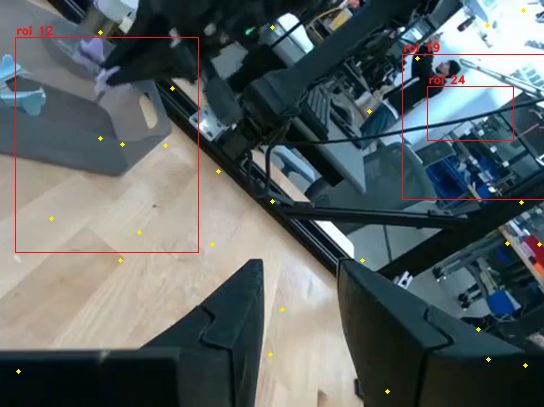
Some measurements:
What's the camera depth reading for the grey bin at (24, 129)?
around 0.306 meters
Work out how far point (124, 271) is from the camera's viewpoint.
around 0.340 meters
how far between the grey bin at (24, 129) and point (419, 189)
around 1.158 meters
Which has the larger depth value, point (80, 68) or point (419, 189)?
point (419, 189)
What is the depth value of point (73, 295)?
around 0.289 meters
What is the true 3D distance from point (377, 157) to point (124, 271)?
around 1.336 meters
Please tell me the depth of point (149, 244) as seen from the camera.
around 0.385 meters
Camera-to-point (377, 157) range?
around 1.522 meters
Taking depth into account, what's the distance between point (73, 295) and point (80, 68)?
around 0.285 meters
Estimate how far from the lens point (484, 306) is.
around 4.293 meters
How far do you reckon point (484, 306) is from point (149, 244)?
around 4.844 meters
